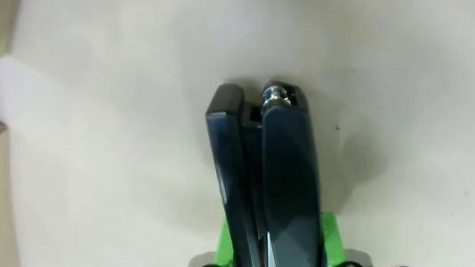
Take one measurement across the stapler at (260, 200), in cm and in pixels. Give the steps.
Real size ≈ 3.4 cm
Edges: (224, 208), (319, 189)
Size in the image = √((319 − 224)² + (208 − 189)²) = 97 px
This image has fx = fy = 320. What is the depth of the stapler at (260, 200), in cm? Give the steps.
Depth = focal length × real size / size in the image = 320 × 3.4 / 97 = 11.2 cm
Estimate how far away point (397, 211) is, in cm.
16.0
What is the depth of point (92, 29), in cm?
11.9
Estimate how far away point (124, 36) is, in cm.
12.1
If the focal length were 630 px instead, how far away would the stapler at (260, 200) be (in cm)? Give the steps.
Depth = focal length × real size / size in the image = 630 × 3.4 / 97 = 22.1 cm
